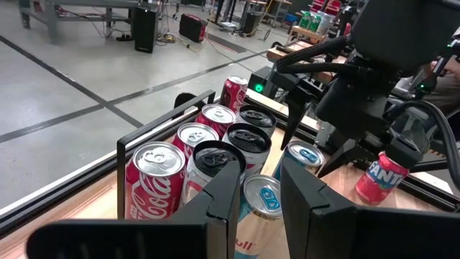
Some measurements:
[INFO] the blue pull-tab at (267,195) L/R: Right.
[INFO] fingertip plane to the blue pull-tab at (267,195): 101 millimetres.
